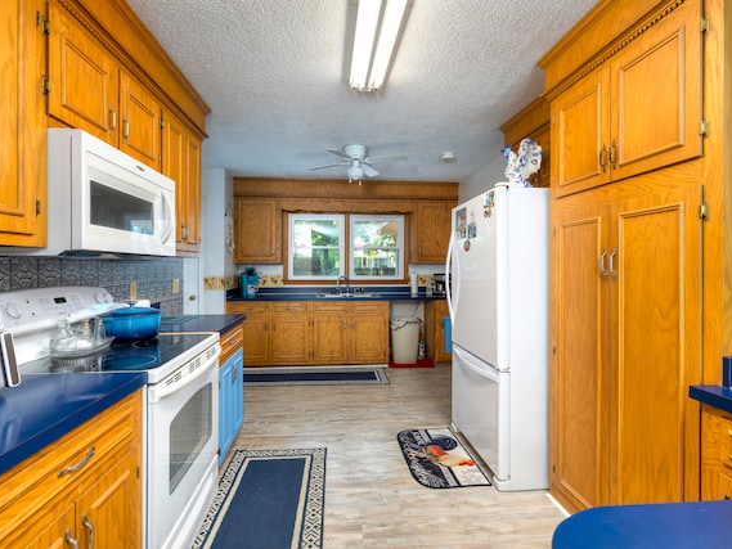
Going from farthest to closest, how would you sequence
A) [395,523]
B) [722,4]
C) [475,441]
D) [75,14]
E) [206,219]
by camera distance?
[206,219], [475,441], [395,523], [75,14], [722,4]

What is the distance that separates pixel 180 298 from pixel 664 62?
331 centimetres

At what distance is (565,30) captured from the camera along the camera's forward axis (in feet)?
5.77

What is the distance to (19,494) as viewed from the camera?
756 mm

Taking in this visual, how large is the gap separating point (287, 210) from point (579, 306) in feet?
12.5

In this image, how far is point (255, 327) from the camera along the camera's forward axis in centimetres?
439

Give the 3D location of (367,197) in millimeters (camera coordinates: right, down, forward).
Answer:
(16, -1021, 4828)

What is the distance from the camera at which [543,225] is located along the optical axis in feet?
6.59

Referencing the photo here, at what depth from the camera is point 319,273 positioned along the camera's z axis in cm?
508

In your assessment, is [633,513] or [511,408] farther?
[511,408]

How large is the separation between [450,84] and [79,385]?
2362mm

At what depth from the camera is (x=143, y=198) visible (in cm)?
170

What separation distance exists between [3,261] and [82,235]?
399mm

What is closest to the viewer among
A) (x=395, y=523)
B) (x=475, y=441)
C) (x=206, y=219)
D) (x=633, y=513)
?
(x=633, y=513)

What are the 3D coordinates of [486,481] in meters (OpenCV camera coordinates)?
(0.70, 1.20, 2.11)

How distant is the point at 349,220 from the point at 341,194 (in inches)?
16.9

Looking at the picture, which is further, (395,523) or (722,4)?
(395,523)

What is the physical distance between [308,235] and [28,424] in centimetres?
431

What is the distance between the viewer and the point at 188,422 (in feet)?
5.40

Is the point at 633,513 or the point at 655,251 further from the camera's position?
the point at 655,251

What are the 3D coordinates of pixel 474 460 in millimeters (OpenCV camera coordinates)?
(693, 1197, 2343)

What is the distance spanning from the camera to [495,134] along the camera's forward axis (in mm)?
3115

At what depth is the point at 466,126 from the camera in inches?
116
